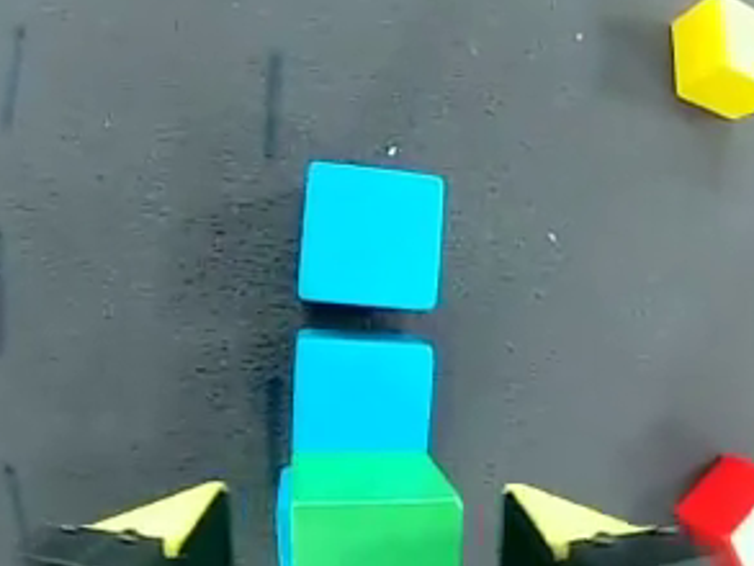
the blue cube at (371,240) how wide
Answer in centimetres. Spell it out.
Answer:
Three centimetres
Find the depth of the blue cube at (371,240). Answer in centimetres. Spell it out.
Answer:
Twelve centimetres
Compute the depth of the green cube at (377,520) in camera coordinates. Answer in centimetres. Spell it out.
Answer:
Nine centimetres
